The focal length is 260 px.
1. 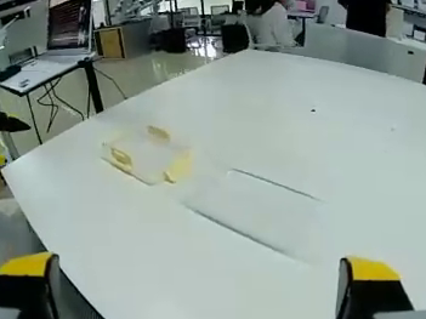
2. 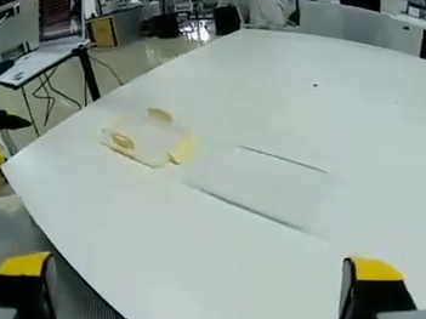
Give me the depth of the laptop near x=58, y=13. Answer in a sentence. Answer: I'd estimate 0.611 m.
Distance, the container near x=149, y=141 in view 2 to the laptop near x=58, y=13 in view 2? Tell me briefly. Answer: Around 0.594 m, point to point.
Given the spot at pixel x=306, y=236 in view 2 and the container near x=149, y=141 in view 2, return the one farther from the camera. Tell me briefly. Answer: Looks like the container near x=149, y=141 in view 2.
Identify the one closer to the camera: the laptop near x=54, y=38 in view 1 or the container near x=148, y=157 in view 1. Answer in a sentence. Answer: The container is closest.
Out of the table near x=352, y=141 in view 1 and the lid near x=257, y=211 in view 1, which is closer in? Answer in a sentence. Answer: The lid is nearer.
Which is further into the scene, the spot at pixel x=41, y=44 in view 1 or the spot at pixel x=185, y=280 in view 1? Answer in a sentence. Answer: The spot at pixel x=41, y=44 in view 1 sits farther back.
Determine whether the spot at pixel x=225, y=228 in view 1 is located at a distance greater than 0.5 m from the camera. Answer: Nope
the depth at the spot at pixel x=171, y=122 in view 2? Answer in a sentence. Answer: I'd say 0.491 m.
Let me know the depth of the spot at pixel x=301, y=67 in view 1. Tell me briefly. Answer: 0.931 m from the camera.
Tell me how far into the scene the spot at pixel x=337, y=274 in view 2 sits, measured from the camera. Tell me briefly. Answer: 0.227 m, roughly.
